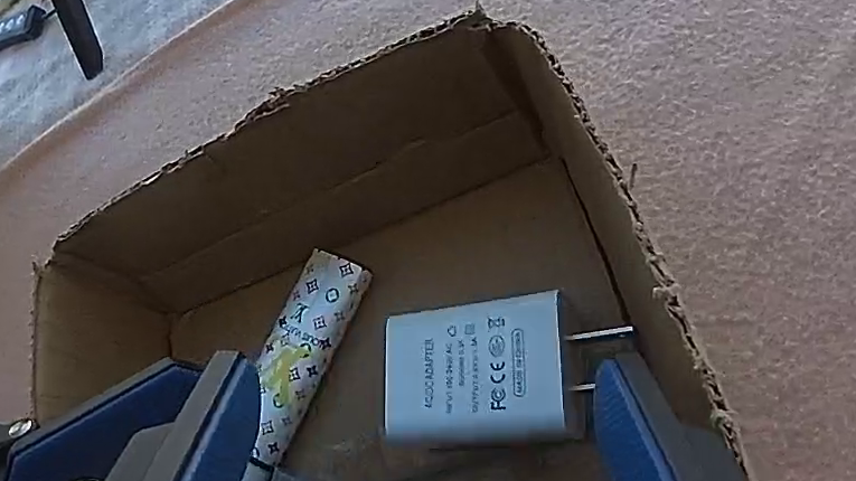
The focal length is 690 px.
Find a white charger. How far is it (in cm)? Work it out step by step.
Pixel: (467, 371)
Opposite edges: (506, 297), (508, 442)
Size in the image = √((508 − 506)² + (442 − 297)²) = 145 px
Physical size ≈ 3.5 cm
Depth = focal length × physical size ÷ size in the image = 690 × 3.5 ÷ 145 = 16.7 cm
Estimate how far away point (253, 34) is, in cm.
30.0
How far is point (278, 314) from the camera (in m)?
0.224
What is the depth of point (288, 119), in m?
0.180
